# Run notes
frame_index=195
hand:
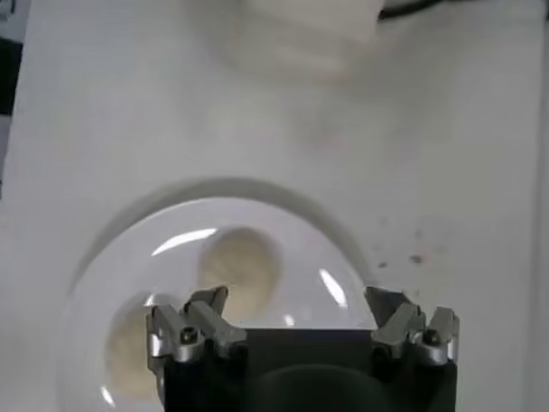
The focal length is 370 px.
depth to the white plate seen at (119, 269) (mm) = 344
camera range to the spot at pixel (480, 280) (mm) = 381
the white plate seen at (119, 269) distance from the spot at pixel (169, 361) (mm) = 224
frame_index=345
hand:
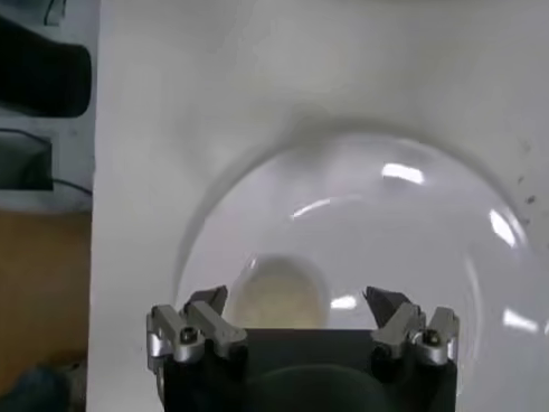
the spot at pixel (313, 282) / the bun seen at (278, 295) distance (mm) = 32
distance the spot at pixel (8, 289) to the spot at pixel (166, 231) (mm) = 1031
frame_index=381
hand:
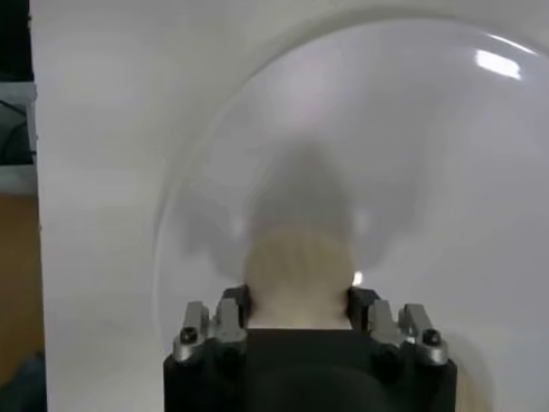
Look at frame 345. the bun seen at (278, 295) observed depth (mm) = 315
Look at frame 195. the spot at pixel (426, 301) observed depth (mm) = 374
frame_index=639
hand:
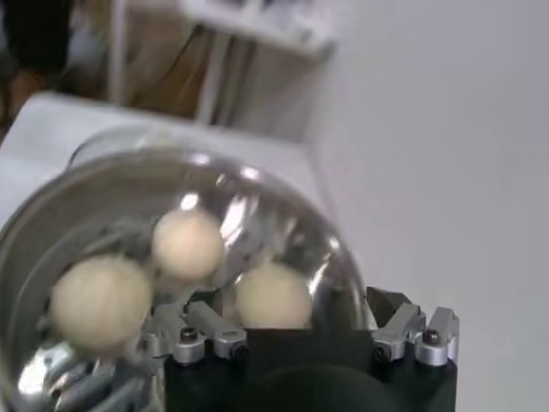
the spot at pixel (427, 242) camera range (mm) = 517
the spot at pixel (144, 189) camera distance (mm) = 411
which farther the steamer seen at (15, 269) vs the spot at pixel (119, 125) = spot at pixel (119, 125)
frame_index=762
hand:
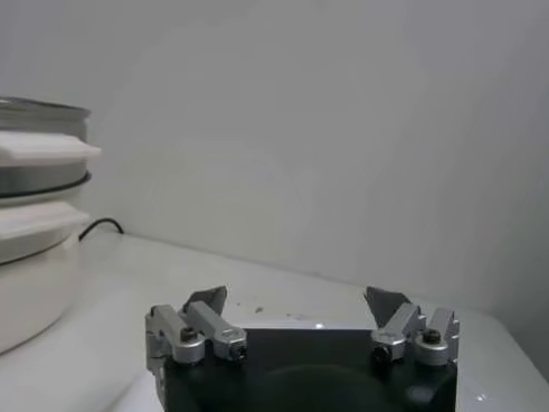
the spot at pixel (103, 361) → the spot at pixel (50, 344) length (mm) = 58
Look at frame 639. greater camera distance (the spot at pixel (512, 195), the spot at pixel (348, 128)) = spot at pixel (348, 128)
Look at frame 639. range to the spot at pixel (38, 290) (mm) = 318
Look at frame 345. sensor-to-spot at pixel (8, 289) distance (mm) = 1065
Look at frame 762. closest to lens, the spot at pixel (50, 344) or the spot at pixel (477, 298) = spot at pixel (50, 344)
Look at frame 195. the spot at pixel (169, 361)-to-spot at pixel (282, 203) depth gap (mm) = 218
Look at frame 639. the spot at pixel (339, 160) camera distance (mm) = 779
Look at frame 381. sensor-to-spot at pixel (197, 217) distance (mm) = 235
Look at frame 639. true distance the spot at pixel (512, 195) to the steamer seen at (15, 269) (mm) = 492
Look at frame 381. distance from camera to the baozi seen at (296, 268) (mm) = 228
